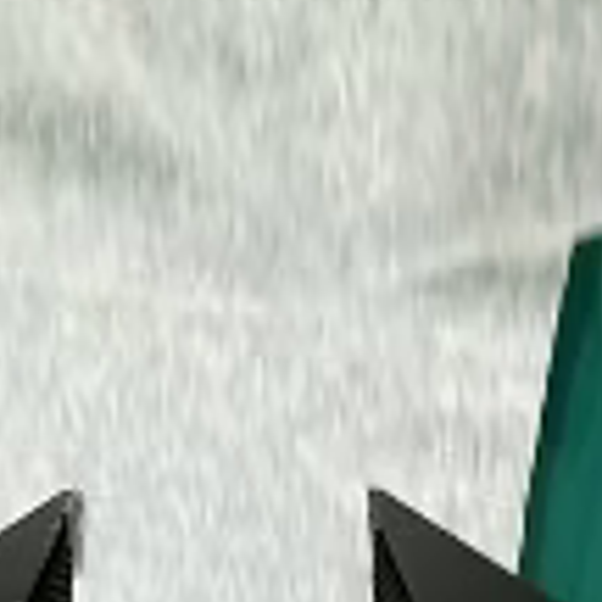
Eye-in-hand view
From where the picture was taken, the point at (504, 599) is about 13.1 cm away.
The actual distance between the point at (504, 599) and the point at (409, 560) is close to 1.4 cm.
Measured point to point, the point at (58, 543) and the point at (504, 588) are 5.1 cm apart.
